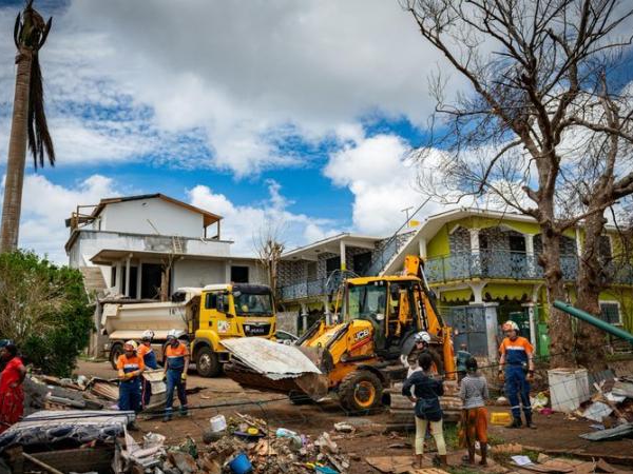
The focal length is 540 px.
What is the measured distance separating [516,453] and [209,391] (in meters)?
8.33

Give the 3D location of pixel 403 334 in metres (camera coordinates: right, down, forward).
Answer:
(1.86, 2.09, 11.59)

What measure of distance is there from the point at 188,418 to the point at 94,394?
333 cm

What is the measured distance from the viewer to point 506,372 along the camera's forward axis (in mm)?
9697

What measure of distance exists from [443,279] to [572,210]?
30.8ft

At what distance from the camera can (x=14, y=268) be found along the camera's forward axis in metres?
12.6

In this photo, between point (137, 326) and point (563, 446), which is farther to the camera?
point (137, 326)

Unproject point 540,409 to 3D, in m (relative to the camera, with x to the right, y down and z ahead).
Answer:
(4.56, 3.51, 11.11)

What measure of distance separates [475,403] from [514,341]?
2821 mm

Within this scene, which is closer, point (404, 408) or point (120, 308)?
point (404, 408)

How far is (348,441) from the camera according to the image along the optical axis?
332 inches

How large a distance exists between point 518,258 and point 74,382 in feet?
58.5

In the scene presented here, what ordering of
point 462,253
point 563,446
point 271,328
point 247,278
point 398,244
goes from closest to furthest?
1. point 563,446
2. point 271,328
3. point 462,253
4. point 398,244
5. point 247,278

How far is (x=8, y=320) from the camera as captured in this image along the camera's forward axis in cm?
1254

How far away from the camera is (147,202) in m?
32.6

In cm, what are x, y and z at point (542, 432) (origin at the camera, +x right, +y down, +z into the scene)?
(378, 328, 914)

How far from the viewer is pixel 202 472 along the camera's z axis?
6.64m

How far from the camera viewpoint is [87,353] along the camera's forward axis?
23.8 metres

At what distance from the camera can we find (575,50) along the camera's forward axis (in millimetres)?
9451

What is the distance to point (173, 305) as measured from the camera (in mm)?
17796

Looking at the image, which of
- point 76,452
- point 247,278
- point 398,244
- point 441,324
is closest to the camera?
point 76,452

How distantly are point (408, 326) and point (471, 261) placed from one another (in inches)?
440

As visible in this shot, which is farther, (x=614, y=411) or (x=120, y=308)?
(x=120, y=308)
